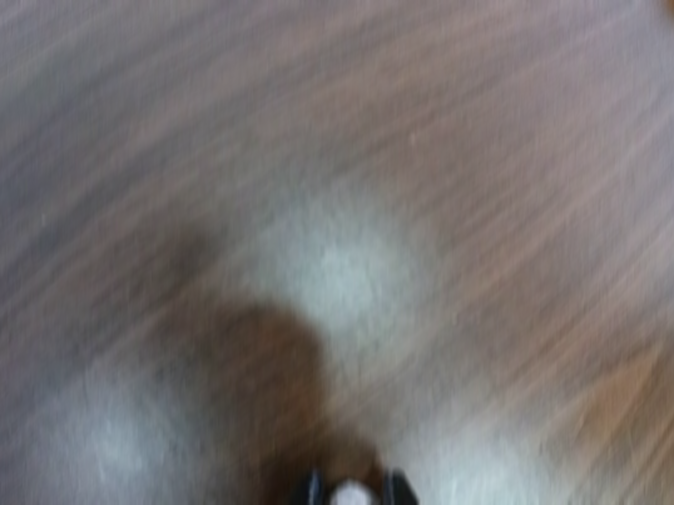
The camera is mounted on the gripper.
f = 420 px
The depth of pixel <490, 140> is 11.5 cm.
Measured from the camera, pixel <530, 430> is 10.1 cm away.
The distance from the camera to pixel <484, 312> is 10.5 cm.
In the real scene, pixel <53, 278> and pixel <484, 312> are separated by 11.6 cm, point to point.
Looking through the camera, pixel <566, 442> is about 10.1 cm away.
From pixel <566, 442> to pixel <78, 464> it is 13.6 cm.
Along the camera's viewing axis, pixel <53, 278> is 9.6 cm out.
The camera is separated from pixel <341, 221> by 10.6 cm.
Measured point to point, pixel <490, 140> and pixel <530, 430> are 8.3 cm apart.
